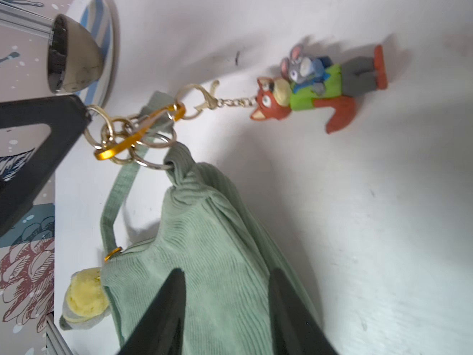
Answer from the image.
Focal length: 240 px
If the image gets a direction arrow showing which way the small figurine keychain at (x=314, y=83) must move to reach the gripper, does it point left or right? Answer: left
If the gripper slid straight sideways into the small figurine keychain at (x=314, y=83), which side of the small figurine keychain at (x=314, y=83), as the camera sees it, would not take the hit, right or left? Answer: right
